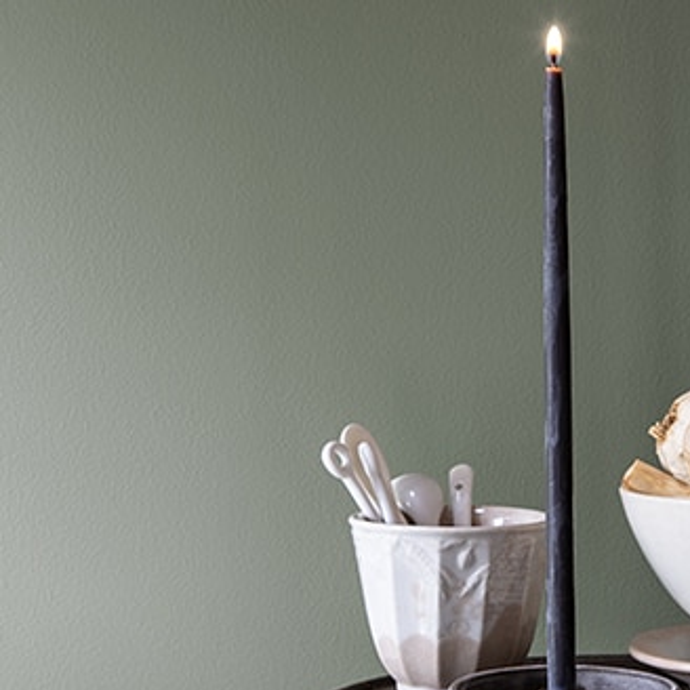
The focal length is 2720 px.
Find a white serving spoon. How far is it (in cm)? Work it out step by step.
Pixel: (373, 470)
Opposite edges: (350, 423), (398, 522)
Size in pixels = √((398 - 350)² + (522 - 423)²) = 110 px
Physical size ≈ 5.3 cm
Depth = focal length · physical size / size in pixels = 2720 · 5.3 / 110 = 131.1 cm
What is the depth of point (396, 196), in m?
1.425
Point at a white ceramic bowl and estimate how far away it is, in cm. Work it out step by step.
Pixel: (451, 594)
Opposite edges: (373, 640), (543, 541)
Size in pixels = √((543 - 373)² + (640 - 541)²) = 197 px
Physical size ≈ 9.3 cm
Depth = focal length · physical size / size in pixels = 2720 · 9.3 / 197 = 128.4 cm
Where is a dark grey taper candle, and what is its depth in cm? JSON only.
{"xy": [556, 381], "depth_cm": 114.2}
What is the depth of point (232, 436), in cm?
144.1
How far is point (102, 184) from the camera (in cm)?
142.9
